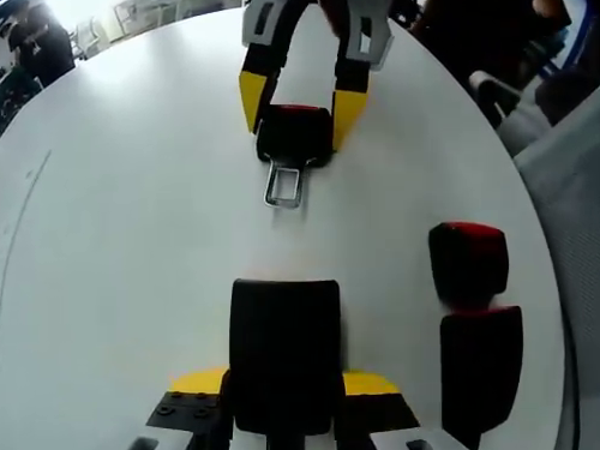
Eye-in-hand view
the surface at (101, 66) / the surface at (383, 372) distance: 62 cm
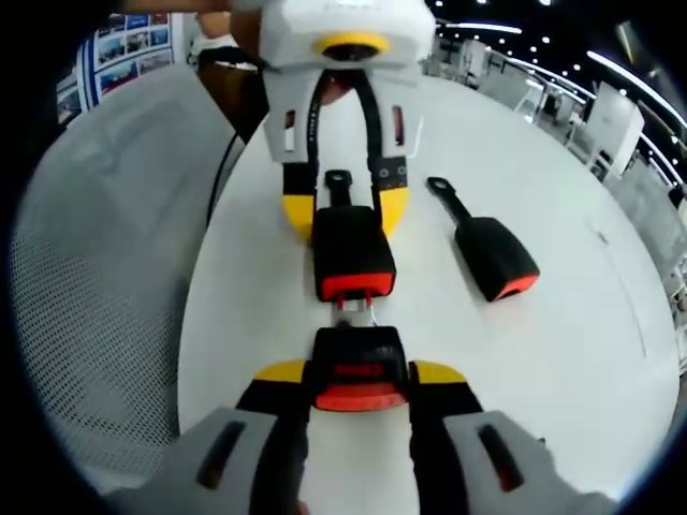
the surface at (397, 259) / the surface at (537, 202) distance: 27 cm
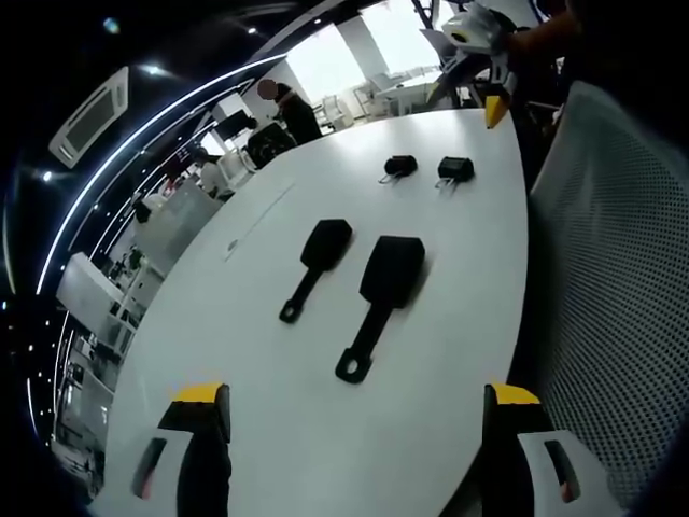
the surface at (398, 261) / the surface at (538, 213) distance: 20 cm
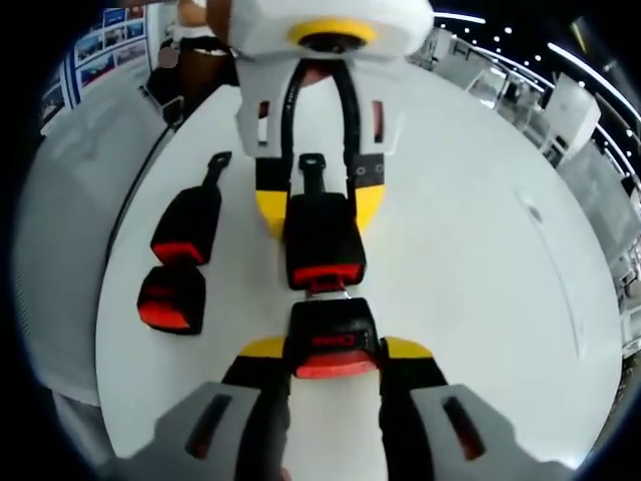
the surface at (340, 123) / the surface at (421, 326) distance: 29 cm
